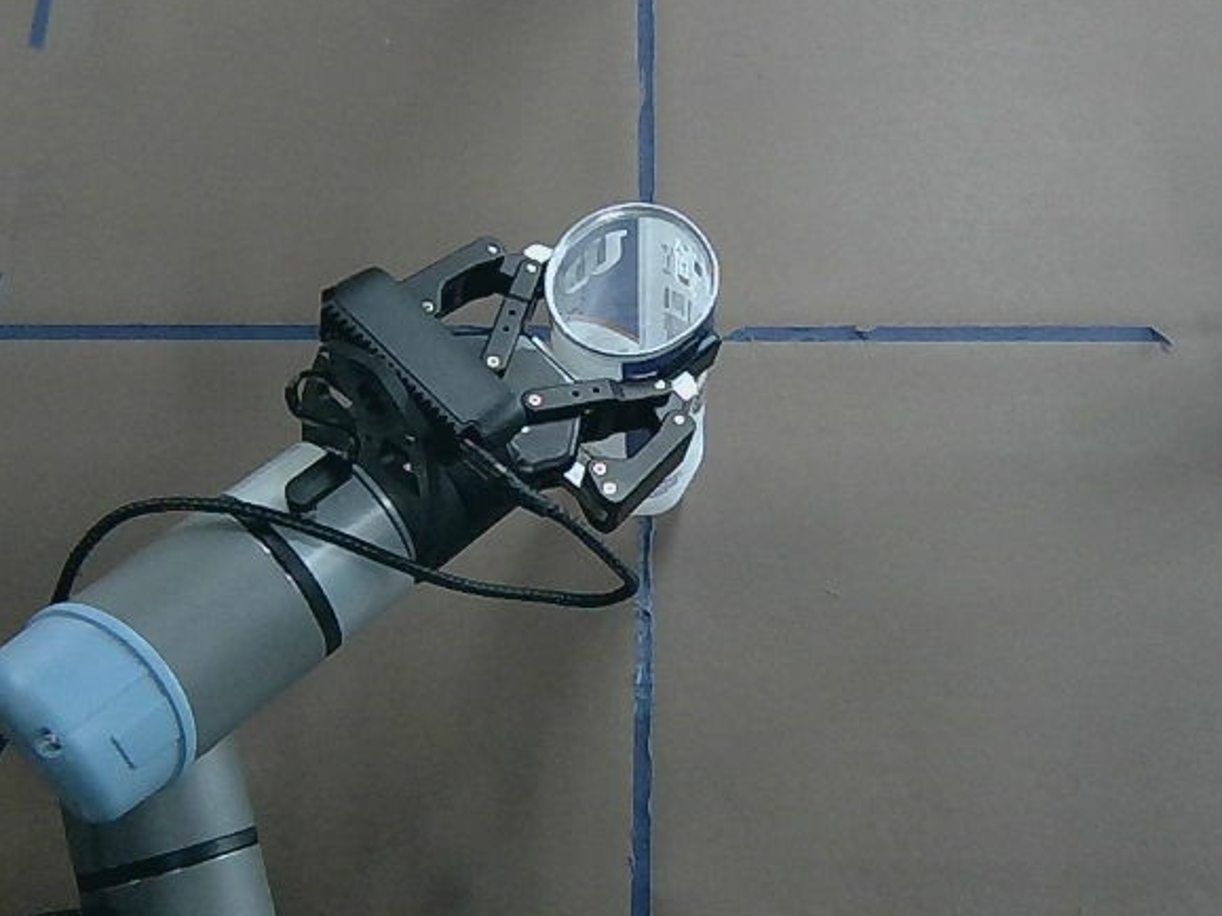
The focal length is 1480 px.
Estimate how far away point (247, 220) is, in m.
0.93
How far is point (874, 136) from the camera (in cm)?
94.7
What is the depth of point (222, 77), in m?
0.96
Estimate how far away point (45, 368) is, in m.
0.89
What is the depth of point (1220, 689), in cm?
82.5
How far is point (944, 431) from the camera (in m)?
0.88
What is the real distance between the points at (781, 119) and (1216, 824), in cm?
50.1
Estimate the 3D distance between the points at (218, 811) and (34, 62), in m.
0.59
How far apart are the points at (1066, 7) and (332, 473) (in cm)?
65.9
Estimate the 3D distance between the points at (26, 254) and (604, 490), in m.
0.49
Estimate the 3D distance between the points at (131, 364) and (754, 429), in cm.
37.7
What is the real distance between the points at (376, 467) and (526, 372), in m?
0.10
